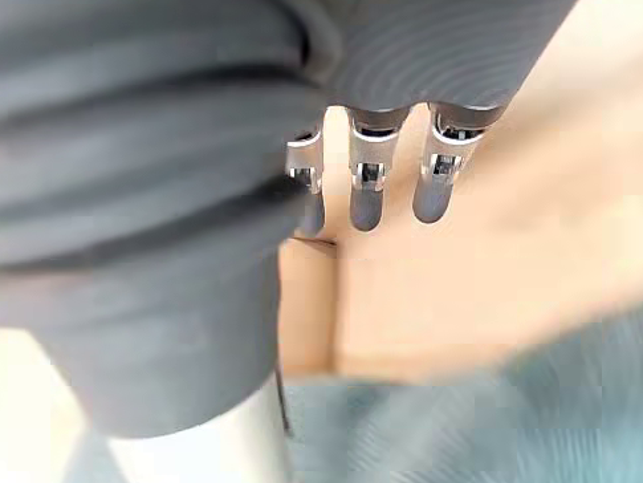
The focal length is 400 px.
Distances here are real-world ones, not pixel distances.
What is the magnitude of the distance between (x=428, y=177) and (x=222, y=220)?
119 mm

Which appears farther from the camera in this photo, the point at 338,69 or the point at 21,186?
the point at 338,69

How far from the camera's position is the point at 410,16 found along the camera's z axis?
0.06m

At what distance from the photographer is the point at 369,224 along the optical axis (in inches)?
7.30

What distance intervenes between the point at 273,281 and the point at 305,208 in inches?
0.52

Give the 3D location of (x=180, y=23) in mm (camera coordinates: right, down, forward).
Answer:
(-14, -22, 42)

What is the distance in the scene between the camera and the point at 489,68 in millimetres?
76

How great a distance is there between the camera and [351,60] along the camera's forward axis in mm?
68

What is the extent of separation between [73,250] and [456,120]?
4.13 inches

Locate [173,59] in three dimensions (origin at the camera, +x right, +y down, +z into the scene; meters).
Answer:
(-0.015, -0.019, 0.043)

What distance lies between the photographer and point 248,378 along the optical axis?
63 mm

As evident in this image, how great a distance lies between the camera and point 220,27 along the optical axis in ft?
0.15

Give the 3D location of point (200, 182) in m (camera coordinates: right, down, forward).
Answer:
(-0.015, -0.007, 0.050)

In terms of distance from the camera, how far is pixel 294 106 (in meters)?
0.06

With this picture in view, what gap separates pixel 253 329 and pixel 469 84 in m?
0.06

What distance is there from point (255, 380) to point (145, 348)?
0.02m

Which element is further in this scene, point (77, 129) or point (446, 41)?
point (446, 41)

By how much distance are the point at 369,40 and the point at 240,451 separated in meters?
0.07

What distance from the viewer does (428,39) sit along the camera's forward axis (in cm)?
6.7

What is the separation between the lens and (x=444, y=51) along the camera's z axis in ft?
0.23

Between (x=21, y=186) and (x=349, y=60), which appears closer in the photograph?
(x=21, y=186)
